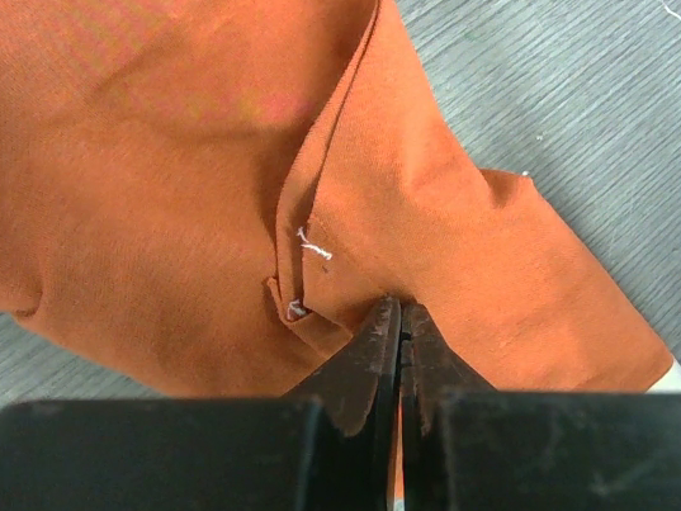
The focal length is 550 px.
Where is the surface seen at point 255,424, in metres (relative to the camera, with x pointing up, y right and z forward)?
(-0.010, -0.005, 0.034)

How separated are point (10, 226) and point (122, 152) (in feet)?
0.088

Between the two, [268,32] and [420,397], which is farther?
[268,32]

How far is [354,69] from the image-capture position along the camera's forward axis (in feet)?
0.431

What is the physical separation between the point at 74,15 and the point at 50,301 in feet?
0.198

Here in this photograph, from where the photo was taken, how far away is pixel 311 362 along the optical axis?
0.142m

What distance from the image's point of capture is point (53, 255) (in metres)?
0.126

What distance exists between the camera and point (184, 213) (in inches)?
5.12

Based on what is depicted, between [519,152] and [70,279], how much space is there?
0.399 ft

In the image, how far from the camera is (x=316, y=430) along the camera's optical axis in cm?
3.8

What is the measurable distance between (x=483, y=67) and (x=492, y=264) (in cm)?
5.6

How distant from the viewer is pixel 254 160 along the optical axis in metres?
0.133

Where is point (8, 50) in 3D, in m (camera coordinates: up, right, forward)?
(0.041, -0.066, 0.116)

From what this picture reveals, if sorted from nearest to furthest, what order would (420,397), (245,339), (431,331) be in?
(420,397)
(431,331)
(245,339)

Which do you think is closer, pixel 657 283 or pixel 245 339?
pixel 245 339

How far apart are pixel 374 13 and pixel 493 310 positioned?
8.6cm

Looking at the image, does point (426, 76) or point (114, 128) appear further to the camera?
point (426, 76)

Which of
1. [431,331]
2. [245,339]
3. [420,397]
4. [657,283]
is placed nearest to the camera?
[420,397]

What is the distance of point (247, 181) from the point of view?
5.24 inches

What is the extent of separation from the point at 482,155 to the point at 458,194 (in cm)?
2.0

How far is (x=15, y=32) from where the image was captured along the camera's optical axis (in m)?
0.116

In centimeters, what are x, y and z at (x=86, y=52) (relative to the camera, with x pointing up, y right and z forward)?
(4.3, -5.3, 12.1)

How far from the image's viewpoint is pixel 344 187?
0.135m
